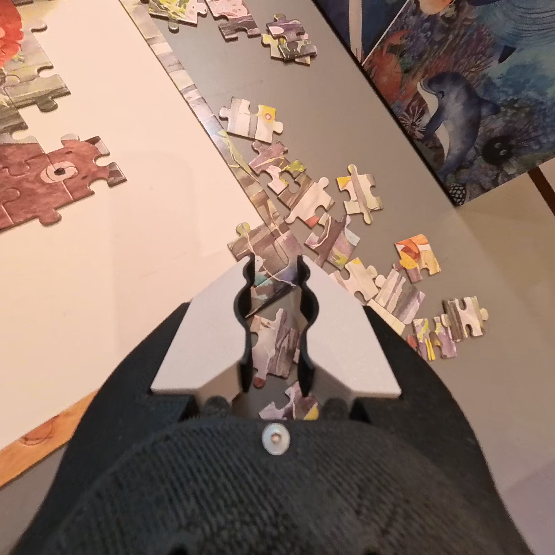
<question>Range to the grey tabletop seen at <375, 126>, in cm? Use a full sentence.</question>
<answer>The grey tabletop seen at <375, 126> appears at a camera distance of 20.3 centimeters.</answer>
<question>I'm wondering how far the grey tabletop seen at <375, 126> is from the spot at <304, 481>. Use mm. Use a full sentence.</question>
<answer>The segment joining the spot at <304, 481> and the grey tabletop seen at <375, 126> has a length of 246 millimeters.</answer>
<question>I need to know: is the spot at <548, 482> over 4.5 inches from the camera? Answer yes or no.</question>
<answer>Yes</answer>
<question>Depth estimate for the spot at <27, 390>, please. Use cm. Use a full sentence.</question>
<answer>The spot at <27, 390> sits 12.0 centimeters from the camera.</answer>
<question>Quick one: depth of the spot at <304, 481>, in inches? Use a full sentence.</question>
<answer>The estimated depth of the spot at <304, 481> from the camera is 1.7 inches.</answer>
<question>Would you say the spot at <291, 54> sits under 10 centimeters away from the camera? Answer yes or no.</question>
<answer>No</answer>
